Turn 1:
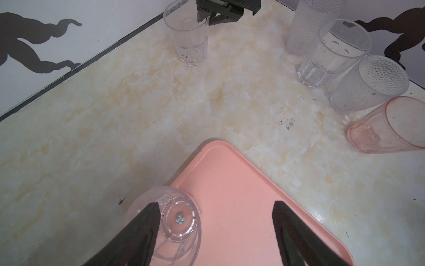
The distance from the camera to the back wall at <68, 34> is 12.9 inches.
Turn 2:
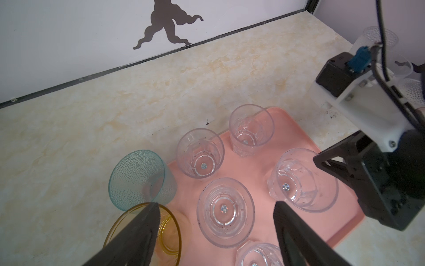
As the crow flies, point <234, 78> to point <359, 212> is 15.6 inches.
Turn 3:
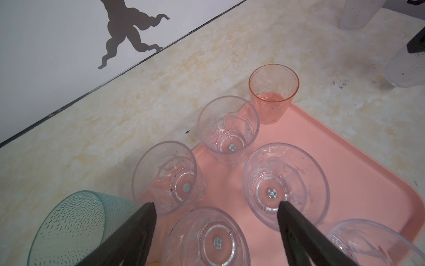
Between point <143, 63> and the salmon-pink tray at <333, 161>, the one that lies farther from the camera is point <143, 63>.
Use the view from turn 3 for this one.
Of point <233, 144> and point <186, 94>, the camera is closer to point <233, 144>.
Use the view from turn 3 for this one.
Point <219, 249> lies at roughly 8.2 inches from the camera.
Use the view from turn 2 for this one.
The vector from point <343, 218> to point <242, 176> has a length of 7.7 inches.
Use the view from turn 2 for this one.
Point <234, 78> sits 17.8 inches from the camera.
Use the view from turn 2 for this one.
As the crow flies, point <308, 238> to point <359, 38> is 21.3 inches.
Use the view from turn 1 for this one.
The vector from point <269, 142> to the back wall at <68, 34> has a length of 18.9 inches.
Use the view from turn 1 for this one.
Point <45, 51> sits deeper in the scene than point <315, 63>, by 1.9 inches.
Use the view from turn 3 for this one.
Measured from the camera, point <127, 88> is 16.2 inches away.
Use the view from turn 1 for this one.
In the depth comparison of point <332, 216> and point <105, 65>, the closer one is point <332, 216>.
